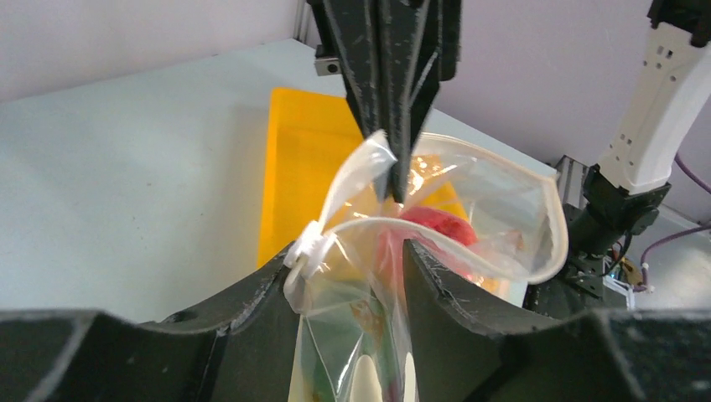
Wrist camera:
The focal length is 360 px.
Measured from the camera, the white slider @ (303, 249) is 123 millimeters away.
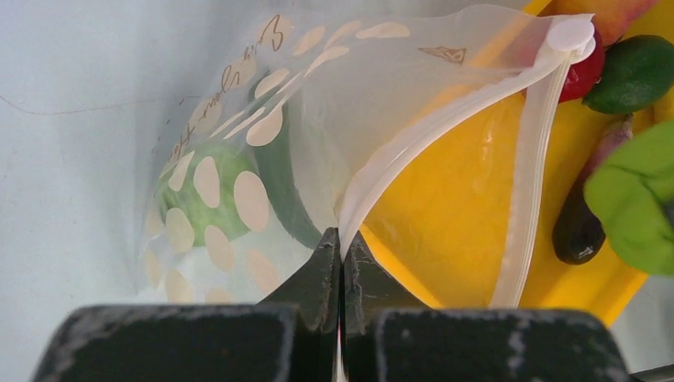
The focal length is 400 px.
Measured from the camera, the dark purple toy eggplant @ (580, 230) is 351 millimeters away.
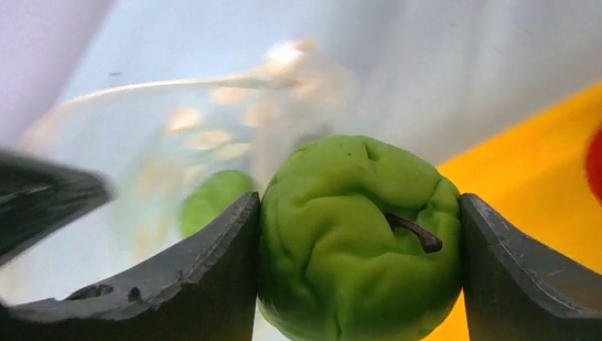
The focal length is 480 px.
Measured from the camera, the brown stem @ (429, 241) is 119 millimeters away.
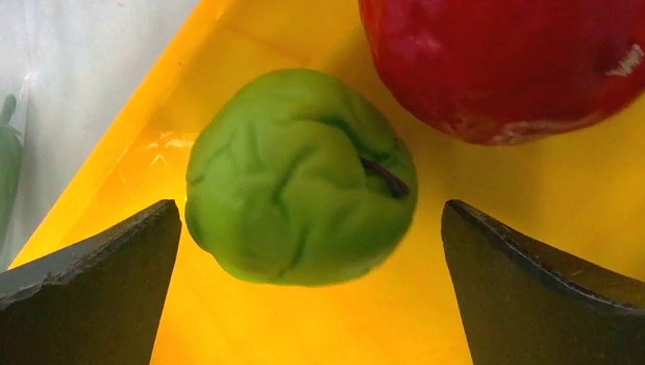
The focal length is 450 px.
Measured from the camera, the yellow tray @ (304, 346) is 183 millimeters away.
